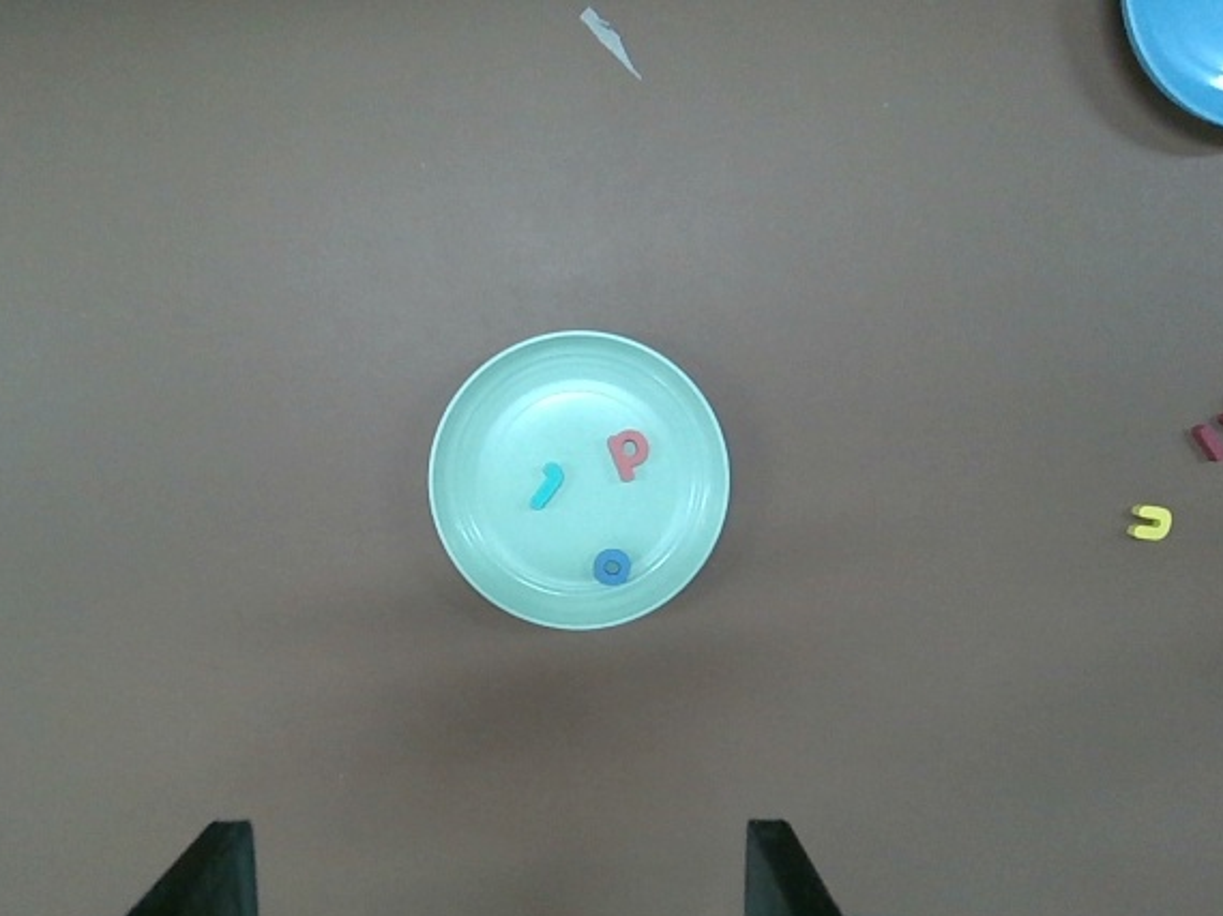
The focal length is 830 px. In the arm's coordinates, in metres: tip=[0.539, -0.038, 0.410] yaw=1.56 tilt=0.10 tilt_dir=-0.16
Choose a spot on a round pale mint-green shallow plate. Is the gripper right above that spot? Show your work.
Round pale mint-green shallow plate: pixel (546, 406)
Spot straight below the gripper: (549, 502)
Gap right in the image ≈ -0.001 m
Gap up in the image ≈ 0.065 m
Image right, in the arm's axes = (cos(yaw), sin(yaw)) = (cos(1.56), sin(1.56)) = (0.011, 1.000)
Image up, in the arm's axes = (-sin(yaw), cos(yaw)) = (-1.000, 0.011)
Move = gap right * image right + gap up * image up = -0.001 * (0.011, 1.000) + 0.065 * (-1.000, 0.011) = (-0.065, 0.000) m
Goal = tip + move = (0.539, -0.038) + (-0.065, 0.000) = (0.474, -0.038) m
Length of the move = sqrt((-0.065)^2 + 0.000^2) = 0.065 m
Lined up (within 0.02 m)? 0.065 >= 0.02, so no
